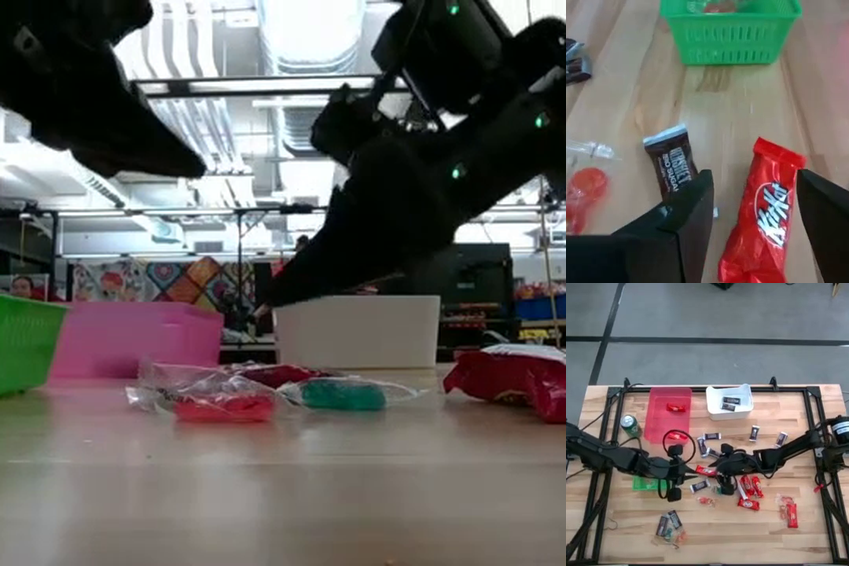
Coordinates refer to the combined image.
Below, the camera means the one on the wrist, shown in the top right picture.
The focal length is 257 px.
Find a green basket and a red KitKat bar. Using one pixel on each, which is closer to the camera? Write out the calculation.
Green basket: pixel (732, 32), depth: about 21.0 cm
Red KitKat bar: pixel (764, 211), depth: about 14.4 cm
Depths: 14.4 < 21.0
Closer: red KitKat bar
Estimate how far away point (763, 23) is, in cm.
20.3
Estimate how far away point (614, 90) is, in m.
0.219
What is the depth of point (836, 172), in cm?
18.0
